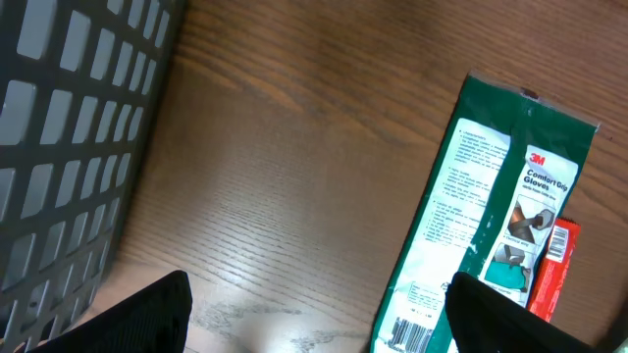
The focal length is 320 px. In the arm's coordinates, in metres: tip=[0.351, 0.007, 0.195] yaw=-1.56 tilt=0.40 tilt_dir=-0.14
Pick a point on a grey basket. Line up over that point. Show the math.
Grey basket: pixel (85, 48)
Where the gripper would land: (301, 198)
Gap right in the image ≈ -0.106 m
Gap up in the image ≈ 0.091 m
Image right, in the arm's axes = (cos(yaw), sin(yaw)) = (cos(-1.56), sin(-1.56)) = (0.011, -1.000)
Image up, in the arm's axes = (-sin(yaw), cos(yaw)) = (1.000, 0.011)
Move = gap right × image right + gap up × image up = -0.106 × (0.011, -1.000) + 0.091 × (1.000, 0.011) = (0.090, 0.107) m
New position = tip + move = (0.351, 0.007) + (0.090, 0.107) = (0.441, 0.114) m
Distance to move = √(0.090² + 0.107²) = 0.140 m
Lined up already (within 0.02 m)? 0.140 ≥ 0.02, so no
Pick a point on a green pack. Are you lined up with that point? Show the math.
Green pack: pixel (515, 146)
Where the gripper would land: (301, 198)
Gap right in the image ≈ 0.196 m
Gap up in the image ≈ 0.049 m
Image right, in the arm's axes = (cos(yaw), sin(yaw)) = (cos(-1.56), sin(-1.56)) = (0.011, -1.000)
Image up, in the arm's axes = (-sin(yaw), cos(yaw)) = (1.000, 0.011)
Move = gap right × image right + gap up × image up = 0.196 × (0.011, -1.000) + 0.049 × (1.000, 0.011) = (0.051, -0.195) m
New position = tip + move = (0.351, 0.007) + (0.051, -0.195) = (0.402, -0.188) m
Distance to move = √(0.051² + (-0.195)²) = 0.202 m
Lined up (within 0.02 m)? 0.202 ≥ 0.02, so no
